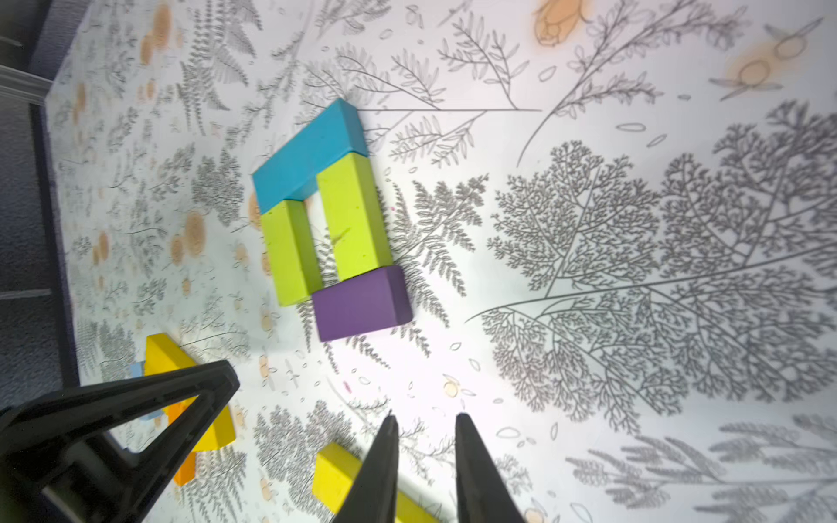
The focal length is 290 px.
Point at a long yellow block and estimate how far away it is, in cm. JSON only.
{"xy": [347, 180], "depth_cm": 15.7}
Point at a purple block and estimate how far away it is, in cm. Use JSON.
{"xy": [362, 306], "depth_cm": 15.7}
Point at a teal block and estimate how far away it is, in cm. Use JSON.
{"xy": [329, 137], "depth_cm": 16.2}
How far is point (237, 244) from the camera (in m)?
0.241
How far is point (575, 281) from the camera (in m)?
0.118
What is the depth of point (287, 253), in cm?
18.5
